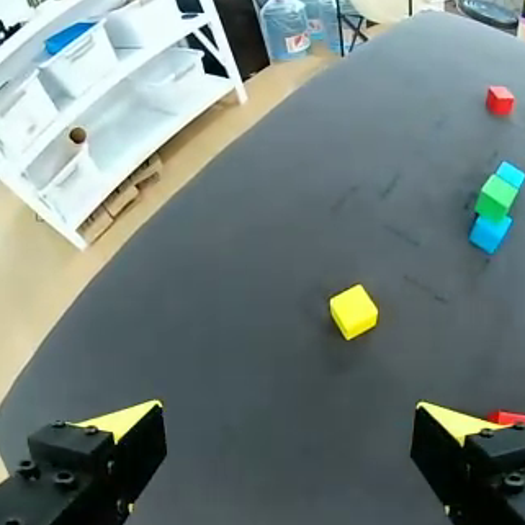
Which direction in the image, down or up, should the yellow cube located at (354, 308) be moved toward the green cube located at (498, 193)?
Answer:
up
quick one: does the yellow cube located at (354, 308) move right or left to get to the blue cube located at (488, 234)?
Answer:
right
Toward which side of the frame must the green cube located at (498, 193) be moved to get to the yellow cube located at (354, 308)? Say left or right.
Answer:
left
In this gripper camera view, is the yellow cube located at (354, 308) narrow enough to fit between fingers that open to 2 inches? Answer yes or no.
Answer:
yes
